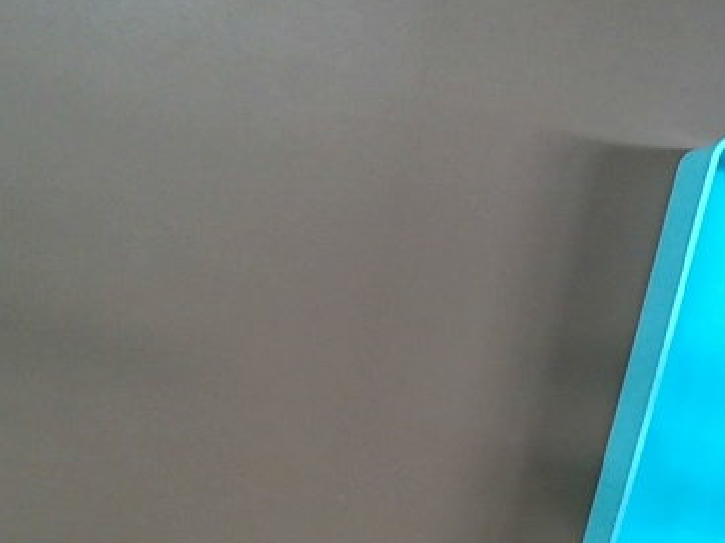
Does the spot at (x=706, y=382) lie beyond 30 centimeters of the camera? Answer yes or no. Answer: yes
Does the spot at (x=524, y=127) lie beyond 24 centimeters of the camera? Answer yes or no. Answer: yes
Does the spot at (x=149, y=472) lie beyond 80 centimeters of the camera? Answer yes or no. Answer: no
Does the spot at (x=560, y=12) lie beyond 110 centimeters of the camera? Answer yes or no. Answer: no
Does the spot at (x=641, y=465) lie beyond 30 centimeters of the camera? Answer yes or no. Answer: yes
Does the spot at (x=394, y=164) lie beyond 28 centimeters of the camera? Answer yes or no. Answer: yes
